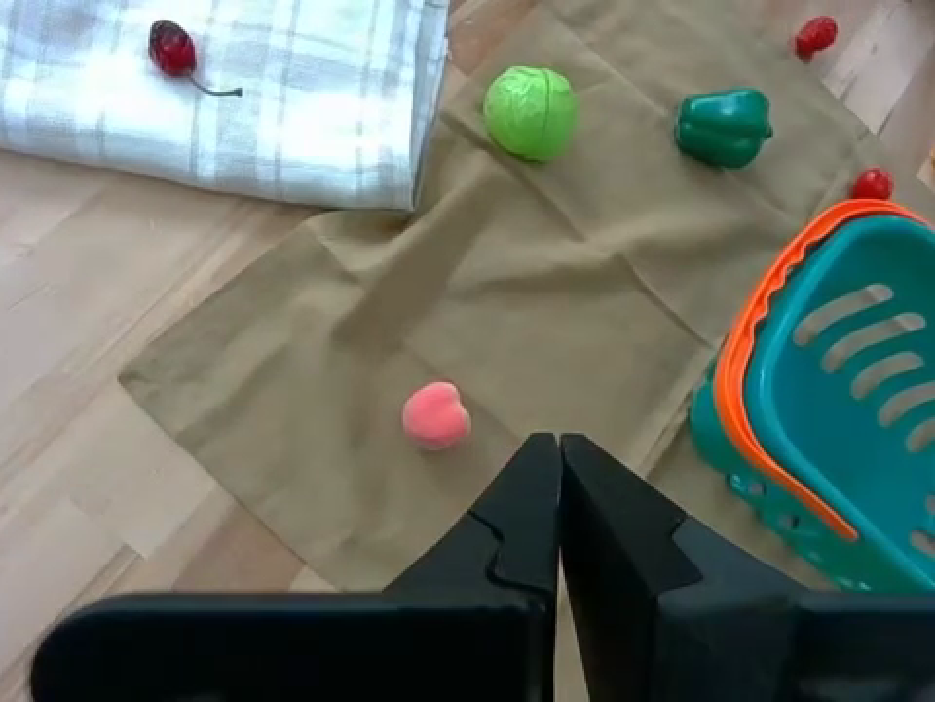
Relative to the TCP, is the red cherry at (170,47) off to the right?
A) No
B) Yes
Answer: A)
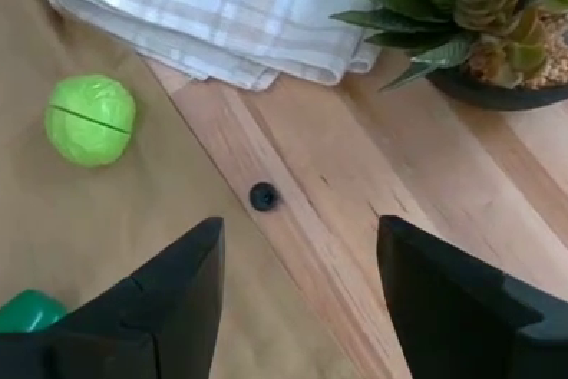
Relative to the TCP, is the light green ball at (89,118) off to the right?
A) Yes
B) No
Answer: B)
